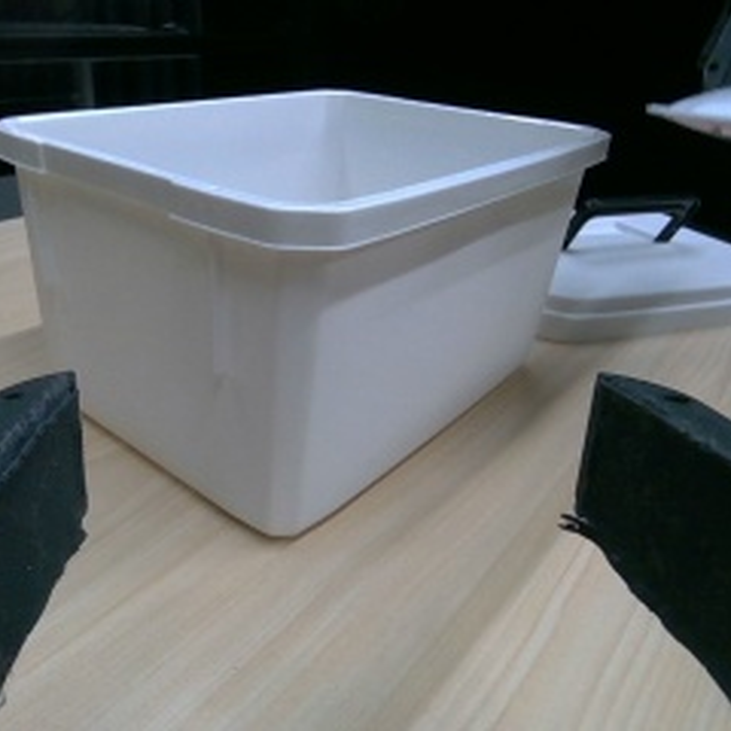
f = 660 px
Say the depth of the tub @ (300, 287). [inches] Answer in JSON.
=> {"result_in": 7.7}
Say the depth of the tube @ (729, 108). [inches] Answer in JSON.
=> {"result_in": 9.0}
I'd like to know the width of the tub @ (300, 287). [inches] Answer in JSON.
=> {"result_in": 9.7}
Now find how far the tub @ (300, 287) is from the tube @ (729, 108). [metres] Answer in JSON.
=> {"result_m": 0.169}
